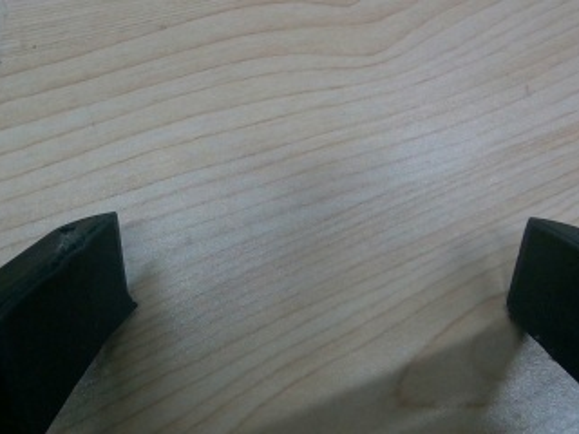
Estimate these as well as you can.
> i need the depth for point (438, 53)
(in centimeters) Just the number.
13.1
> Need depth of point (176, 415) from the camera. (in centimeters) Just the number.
8.4
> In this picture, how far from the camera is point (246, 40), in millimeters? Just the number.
132
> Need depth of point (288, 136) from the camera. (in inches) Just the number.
4.6
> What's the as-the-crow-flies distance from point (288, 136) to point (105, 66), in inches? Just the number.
2.6
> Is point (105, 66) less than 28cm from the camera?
Yep.
